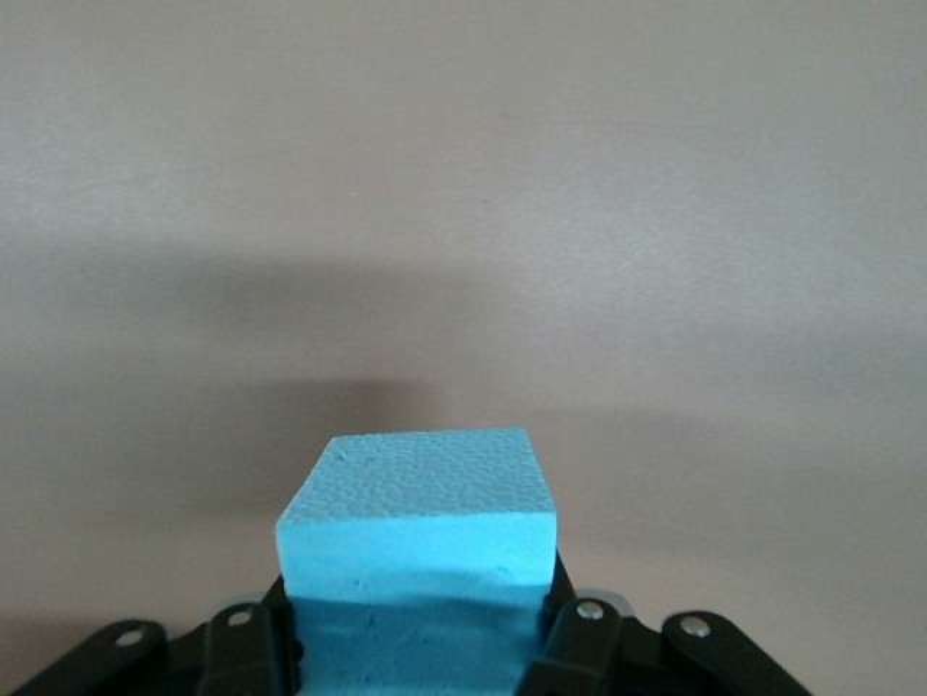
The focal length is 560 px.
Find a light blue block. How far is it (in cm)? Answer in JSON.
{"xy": [416, 537], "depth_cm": 11.4}
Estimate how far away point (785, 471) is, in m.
0.276
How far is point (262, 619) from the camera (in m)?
0.111
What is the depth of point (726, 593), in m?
0.285
